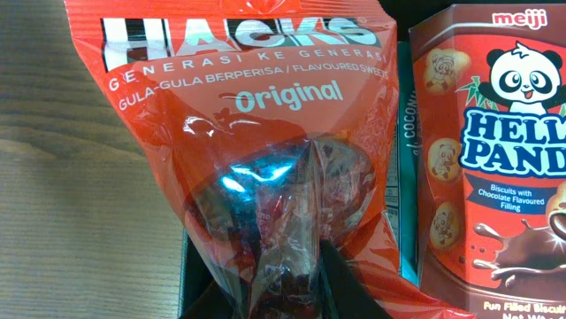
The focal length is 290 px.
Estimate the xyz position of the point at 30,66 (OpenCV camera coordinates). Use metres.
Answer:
(-0.208, -0.076, 0.237)

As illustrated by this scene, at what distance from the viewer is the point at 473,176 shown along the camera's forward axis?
0.12 m

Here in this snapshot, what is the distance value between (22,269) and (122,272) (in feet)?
0.26

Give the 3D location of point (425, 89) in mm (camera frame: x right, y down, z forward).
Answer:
(74, -35, 146)

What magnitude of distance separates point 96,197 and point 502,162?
0.847 feet

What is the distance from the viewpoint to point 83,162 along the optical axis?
22.4 cm

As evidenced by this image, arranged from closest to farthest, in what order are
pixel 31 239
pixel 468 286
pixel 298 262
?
pixel 298 262
pixel 468 286
pixel 31 239

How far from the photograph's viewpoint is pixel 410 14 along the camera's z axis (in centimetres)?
15.3

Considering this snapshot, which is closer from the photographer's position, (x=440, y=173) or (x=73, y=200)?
(x=440, y=173)

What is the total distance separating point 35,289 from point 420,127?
29.1 cm

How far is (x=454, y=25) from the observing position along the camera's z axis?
0.13 m

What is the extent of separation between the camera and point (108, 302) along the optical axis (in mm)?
211

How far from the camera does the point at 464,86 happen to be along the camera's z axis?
12.8 cm

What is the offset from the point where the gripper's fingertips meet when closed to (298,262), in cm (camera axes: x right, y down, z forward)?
(0.5, -0.8, -2.1)

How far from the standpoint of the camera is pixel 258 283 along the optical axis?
0.07 m

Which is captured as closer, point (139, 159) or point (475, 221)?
point (475, 221)

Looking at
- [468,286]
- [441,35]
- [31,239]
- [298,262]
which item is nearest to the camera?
[298,262]

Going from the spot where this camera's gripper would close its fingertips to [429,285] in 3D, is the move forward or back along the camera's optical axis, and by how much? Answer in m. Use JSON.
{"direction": "forward", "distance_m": 0.041}

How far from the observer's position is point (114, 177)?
0.22m

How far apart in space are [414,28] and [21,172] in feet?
0.98

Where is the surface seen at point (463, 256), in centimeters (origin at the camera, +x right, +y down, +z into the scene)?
(7.6, 4.0, 11.7)

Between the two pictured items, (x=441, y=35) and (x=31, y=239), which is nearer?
(x=441, y=35)

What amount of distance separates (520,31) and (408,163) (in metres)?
0.08

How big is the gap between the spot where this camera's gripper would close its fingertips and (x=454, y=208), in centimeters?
8.3

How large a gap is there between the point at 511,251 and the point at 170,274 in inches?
8.06

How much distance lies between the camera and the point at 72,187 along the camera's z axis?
0.731 ft

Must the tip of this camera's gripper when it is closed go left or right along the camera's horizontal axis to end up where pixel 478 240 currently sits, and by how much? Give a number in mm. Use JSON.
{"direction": "right", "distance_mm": 81}
